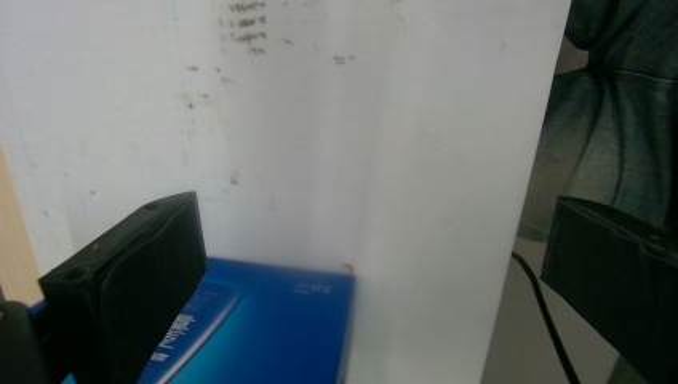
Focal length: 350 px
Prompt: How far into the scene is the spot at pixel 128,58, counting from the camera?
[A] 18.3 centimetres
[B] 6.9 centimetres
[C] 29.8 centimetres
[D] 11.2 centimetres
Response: C

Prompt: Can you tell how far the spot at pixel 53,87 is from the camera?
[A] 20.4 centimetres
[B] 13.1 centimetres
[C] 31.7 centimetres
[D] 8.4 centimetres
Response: C

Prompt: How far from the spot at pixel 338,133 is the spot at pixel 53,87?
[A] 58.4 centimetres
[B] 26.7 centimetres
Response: B

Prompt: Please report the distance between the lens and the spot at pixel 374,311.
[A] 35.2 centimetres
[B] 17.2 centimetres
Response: A

